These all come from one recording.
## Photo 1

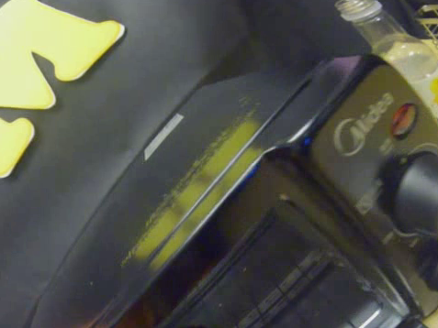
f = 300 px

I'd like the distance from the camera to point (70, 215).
43.5 centimeters
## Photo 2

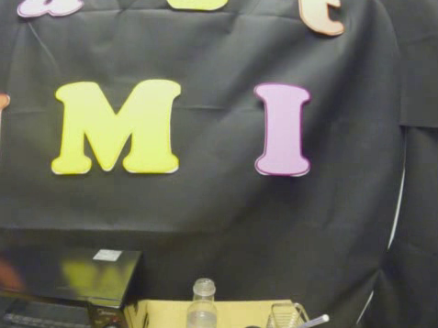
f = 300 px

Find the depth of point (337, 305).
84.9 centimeters
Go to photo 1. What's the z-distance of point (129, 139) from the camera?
46.0 centimeters
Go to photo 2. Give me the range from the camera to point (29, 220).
71.1 centimeters
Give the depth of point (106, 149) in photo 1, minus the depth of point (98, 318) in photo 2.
9.0 centimeters
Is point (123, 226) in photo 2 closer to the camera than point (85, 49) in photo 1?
No
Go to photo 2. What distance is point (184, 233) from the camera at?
78.8 centimeters
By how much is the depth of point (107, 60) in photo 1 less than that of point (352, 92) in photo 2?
43.5 centimeters
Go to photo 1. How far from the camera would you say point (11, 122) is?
40.8 centimeters
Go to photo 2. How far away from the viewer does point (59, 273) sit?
44.5 centimeters
